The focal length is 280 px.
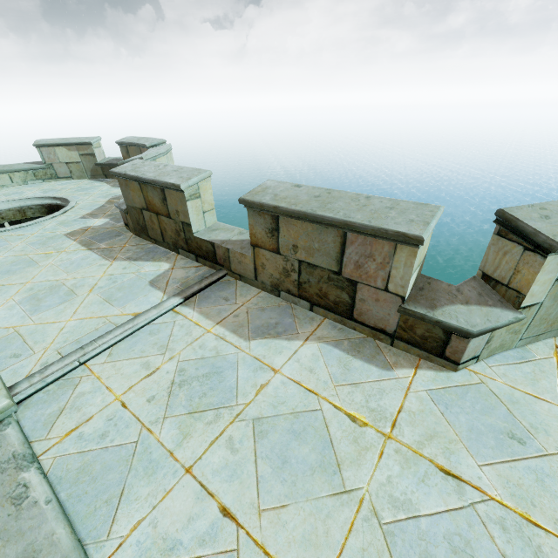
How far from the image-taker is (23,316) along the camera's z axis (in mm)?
4098

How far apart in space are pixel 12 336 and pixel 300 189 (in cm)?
430

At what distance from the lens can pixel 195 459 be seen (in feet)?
7.77

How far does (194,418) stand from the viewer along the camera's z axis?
8.80 feet

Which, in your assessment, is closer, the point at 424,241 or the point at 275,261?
the point at 424,241

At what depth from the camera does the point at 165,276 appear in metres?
4.91

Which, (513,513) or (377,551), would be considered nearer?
(377,551)

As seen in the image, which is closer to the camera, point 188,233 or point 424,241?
point 424,241

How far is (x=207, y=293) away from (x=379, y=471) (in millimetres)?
3210

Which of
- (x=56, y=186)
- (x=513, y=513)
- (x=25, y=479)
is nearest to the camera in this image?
(x=513, y=513)

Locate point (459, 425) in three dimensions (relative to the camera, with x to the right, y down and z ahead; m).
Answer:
(1.65, 1.33, 2.54)

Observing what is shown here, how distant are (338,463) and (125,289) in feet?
13.2

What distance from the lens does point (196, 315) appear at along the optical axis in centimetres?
399

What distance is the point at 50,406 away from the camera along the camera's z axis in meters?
2.83

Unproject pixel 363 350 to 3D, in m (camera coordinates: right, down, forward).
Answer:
(1.00, 0.86, 3.33)

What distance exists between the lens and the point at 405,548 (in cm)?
186

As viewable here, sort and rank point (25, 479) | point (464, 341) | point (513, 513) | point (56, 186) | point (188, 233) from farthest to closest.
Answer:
point (56, 186) > point (188, 233) > point (464, 341) > point (25, 479) > point (513, 513)

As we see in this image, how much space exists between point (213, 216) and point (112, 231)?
3.24 meters

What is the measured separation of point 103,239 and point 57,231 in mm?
1542

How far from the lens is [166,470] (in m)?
2.31

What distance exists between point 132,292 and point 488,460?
4842mm

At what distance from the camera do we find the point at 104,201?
8.92 metres

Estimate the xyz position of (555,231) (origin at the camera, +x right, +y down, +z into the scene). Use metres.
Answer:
(2.52, -0.43, 2.54)
